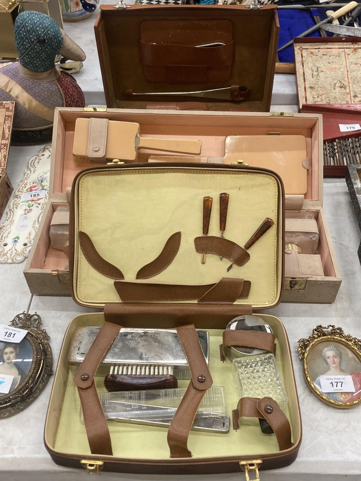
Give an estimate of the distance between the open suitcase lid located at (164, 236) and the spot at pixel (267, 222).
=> 5.1 inches
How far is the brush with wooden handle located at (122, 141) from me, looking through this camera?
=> 37.2 inches
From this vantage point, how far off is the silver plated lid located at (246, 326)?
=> 31.3 inches
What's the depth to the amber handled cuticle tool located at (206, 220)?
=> 31.8 inches
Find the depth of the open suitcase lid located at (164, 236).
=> 32.1 inches
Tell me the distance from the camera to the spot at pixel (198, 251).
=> 32.1 inches
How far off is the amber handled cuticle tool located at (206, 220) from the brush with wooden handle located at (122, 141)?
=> 8.5 inches
